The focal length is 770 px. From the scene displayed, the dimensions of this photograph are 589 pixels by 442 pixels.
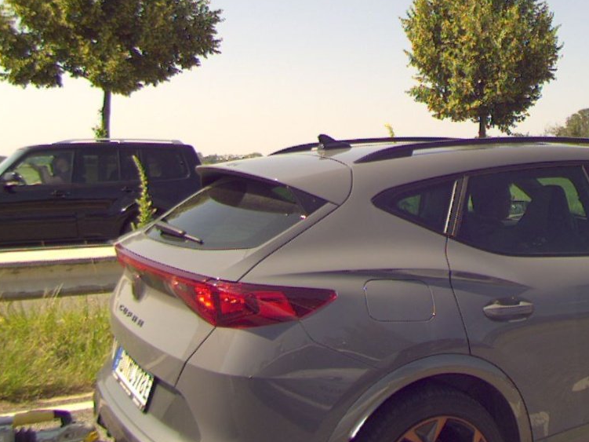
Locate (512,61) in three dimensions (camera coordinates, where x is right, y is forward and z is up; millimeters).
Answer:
(7132, 24332, 4966)

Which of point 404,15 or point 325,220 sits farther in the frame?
point 404,15

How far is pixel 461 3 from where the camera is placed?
23.3m

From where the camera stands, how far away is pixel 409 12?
971 inches

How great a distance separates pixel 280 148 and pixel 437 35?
22186 millimetres

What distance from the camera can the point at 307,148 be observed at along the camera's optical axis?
3216 millimetres

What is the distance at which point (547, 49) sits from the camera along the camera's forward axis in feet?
79.5

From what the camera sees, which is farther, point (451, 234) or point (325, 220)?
point (451, 234)

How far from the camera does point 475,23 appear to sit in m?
22.5

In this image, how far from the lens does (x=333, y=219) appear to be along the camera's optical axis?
2.72m

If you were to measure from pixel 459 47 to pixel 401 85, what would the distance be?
2795mm

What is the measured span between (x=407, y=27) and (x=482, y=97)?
385 centimetres

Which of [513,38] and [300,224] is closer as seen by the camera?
[300,224]

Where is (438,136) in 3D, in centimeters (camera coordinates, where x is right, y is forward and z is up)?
(68, 358, 38)

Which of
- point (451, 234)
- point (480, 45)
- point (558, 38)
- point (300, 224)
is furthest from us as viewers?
point (558, 38)

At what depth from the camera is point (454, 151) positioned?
9.96ft

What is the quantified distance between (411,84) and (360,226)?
23.0m

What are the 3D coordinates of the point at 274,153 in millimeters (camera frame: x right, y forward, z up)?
(-74, 3120, 260)

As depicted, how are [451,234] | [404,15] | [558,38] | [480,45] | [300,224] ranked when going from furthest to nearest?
[404,15] → [558,38] → [480,45] → [451,234] → [300,224]

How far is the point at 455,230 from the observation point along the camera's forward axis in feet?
9.51

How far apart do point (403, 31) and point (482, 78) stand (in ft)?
9.98

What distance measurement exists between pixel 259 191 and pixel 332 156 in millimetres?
303

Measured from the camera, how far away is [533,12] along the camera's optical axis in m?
24.8
